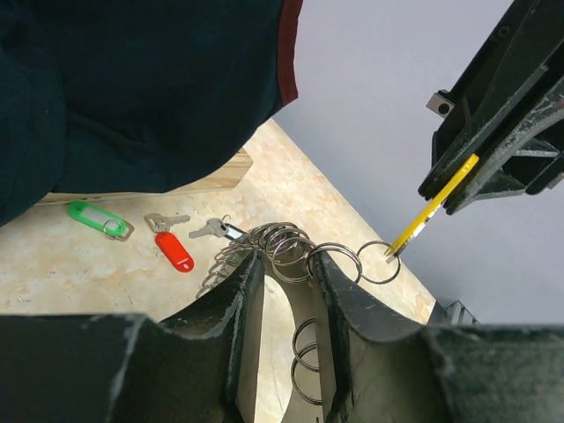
1. Which horizontal direction in the frame leads the navy garment at pixel [129, 94] to the yellow-tagged key at pixel [397, 247]?
Right
2. Can you tell me which way the gripper should slide sideways to avoid the red-tagged key at pixel [169, 244]?
Right
3. Looking at the green-tagged key at pixel [86, 213], would the yellow-tagged key at pixel [397, 247] have to come closer to the camera or go farther from it to end up there?
Farther
4. In the photo, does the green-tagged key at pixel [86, 213] sit to the right or to the left of the fingertips?
Left
5. Hey, in this wrist-cam shot, is the navy garment at pixel [129, 94] down or up from the red-tagged key at pixel [169, 244]?
Up
6. If the gripper picked up the yellow-tagged key at pixel [397, 247], would it bring it closer to the camera or farther from the camera to place it at the navy garment at pixel [129, 94]?
Farther
7. Looking from the yellow-tagged key at pixel [397, 247] in the image, is the navy garment at pixel [129, 94] up or down?
Up
